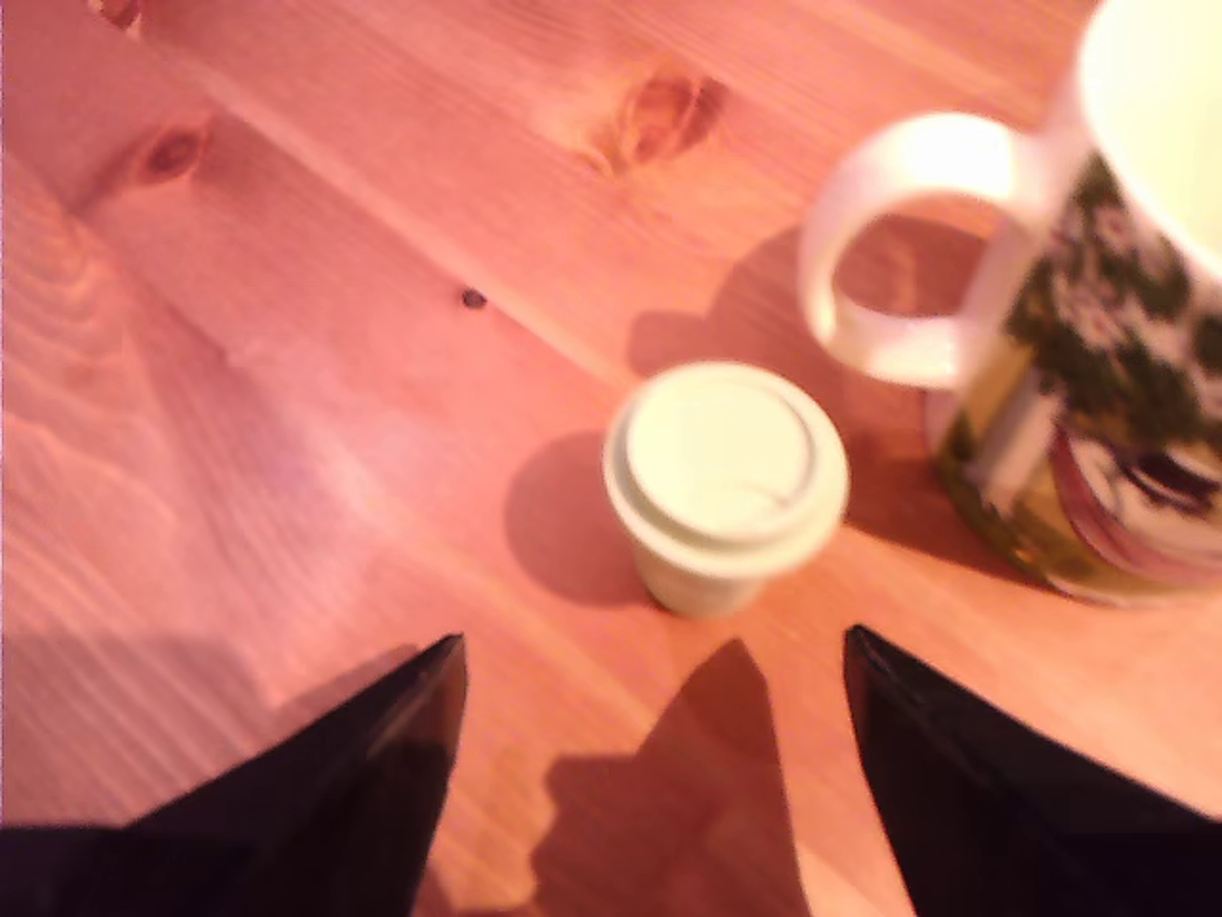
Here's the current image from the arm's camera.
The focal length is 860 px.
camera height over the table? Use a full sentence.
The camera is 152 millimetres above the table.
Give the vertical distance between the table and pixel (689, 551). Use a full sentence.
Relative to the table, the height of pixel (689, 551) is 36 millimetres.
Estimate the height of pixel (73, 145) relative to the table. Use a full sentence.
Relative to the table, the height of pixel (73, 145) is 0 millimetres.
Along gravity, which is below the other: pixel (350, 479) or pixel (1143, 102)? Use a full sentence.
Of pixel (350, 479) and pixel (1143, 102), pixel (350, 479) is lower.
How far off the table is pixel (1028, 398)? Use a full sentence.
Pixel (1028, 398) is 41 millimetres above the table.
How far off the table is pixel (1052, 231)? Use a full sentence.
Relative to the table, the height of pixel (1052, 231) is 66 millimetres.
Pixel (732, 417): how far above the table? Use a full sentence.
Measured up from the table, pixel (732, 417) is at 41 millimetres.
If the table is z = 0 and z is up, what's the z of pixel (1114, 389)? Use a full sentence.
Pixel (1114, 389) is 55 millimetres above the table.
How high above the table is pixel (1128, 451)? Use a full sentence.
Pixel (1128, 451) is 48 millimetres above the table.
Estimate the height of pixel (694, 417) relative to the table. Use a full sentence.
Relative to the table, the height of pixel (694, 417) is 41 millimetres.
